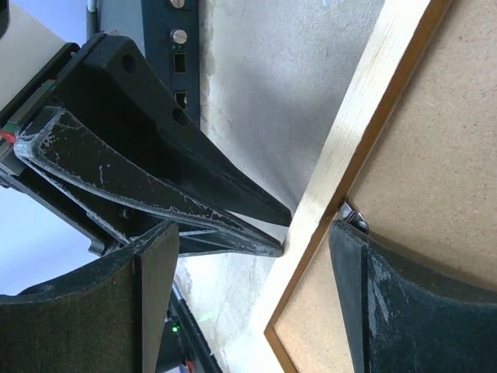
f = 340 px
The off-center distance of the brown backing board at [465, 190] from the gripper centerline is 6.4 centimetres right.
